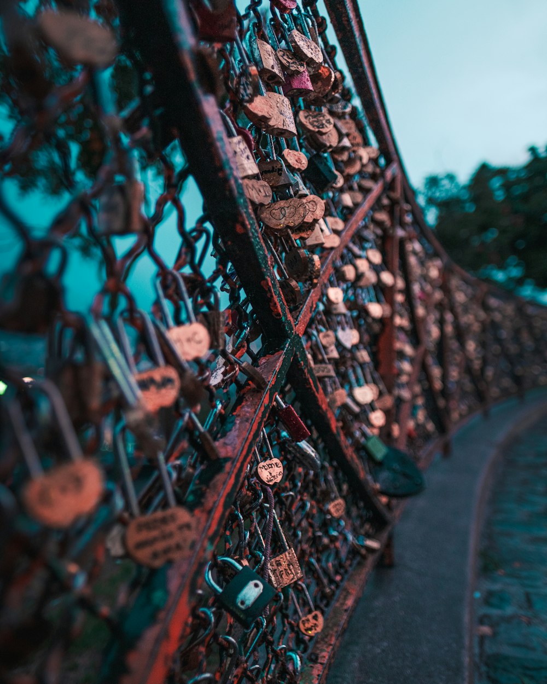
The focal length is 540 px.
How far into the scene is the padlock at (62, 478), counting from the camera?
29.4 cm
I want to know how far the blue-green teal padlock at (241, 592) is from the camera.
47.7 cm
depth from camera for pixel (67, 471)
29.6 cm
How far away from the viewer does pixel (104, 43) sit?
32.1 cm
